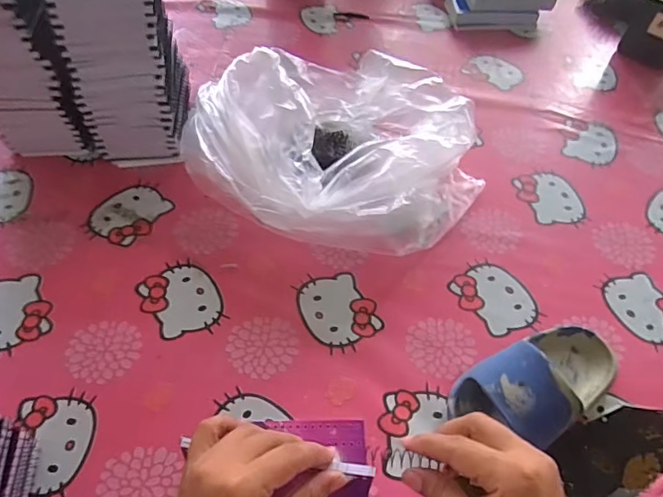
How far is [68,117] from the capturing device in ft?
1.861

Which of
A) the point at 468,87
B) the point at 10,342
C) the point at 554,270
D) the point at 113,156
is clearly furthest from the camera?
the point at 468,87

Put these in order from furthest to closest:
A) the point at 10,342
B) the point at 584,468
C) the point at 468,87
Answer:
the point at 468,87 → the point at 10,342 → the point at 584,468

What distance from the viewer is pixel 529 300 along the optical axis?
0.531m

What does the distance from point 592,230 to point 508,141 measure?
15.8 cm

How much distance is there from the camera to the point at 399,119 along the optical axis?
0.611m

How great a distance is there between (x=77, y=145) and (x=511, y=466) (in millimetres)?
570

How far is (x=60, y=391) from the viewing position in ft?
1.486

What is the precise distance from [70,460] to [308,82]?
0.464 metres

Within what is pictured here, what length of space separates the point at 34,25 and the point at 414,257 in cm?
44.0

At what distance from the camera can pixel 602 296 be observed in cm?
54.0

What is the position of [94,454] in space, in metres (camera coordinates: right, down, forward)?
(-0.199, 0.173, 0.430)

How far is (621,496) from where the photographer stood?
1.403 feet

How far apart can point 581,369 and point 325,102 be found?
1.307 feet

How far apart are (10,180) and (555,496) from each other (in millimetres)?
624

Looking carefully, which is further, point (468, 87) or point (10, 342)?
point (468, 87)

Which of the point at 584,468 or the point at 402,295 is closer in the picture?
the point at 584,468

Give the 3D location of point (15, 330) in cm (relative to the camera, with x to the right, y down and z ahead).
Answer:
(-30.1, 7.8, 48.8)

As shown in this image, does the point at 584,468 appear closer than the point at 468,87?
Yes

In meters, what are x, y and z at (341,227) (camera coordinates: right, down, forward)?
(0.010, -0.021, 0.523)

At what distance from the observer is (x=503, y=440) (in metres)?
0.319

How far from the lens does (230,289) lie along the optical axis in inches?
20.59

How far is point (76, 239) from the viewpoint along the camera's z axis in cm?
55.0
